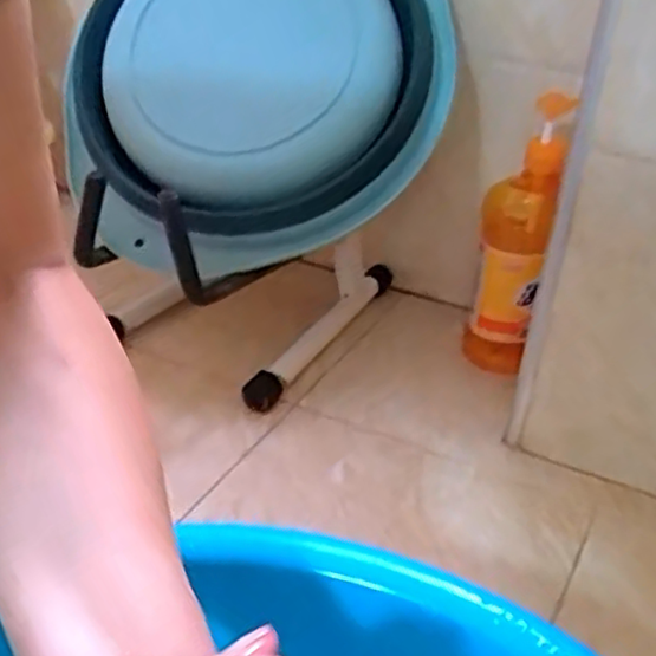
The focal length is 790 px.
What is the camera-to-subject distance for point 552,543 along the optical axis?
2.047 ft

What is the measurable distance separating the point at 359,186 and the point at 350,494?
0.27 m

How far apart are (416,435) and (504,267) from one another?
18.4cm

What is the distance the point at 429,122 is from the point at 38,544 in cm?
55.5

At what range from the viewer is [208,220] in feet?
2.30

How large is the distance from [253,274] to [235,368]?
0.464ft

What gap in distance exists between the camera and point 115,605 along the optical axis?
25.2cm

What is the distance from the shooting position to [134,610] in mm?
253

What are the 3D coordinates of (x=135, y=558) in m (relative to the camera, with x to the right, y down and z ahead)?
(-0.064, 0.077, 0.263)

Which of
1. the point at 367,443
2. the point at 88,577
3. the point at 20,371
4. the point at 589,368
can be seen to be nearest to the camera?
the point at 88,577

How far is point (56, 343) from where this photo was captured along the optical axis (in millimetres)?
293

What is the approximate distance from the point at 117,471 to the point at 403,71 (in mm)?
539

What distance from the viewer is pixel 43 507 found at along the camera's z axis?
0.27 metres

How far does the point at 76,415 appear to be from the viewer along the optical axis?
0.28m

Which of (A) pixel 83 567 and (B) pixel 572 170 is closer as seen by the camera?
(A) pixel 83 567

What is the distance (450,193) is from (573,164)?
30.5cm

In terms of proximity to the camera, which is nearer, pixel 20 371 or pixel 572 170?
pixel 20 371

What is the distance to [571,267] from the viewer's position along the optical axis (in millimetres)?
625

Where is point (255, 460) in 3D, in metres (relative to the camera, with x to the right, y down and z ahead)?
(-0.065, 0.120, 0.710)

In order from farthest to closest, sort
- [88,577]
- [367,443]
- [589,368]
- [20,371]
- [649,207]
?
[367,443]
[589,368]
[649,207]
[20,371]
[88,577]

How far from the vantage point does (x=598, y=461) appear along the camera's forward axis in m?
0.69

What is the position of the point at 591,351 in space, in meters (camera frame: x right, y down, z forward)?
(0.221, 0.020, 0.650)

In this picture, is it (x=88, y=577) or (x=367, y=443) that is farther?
(x=367, y=443)
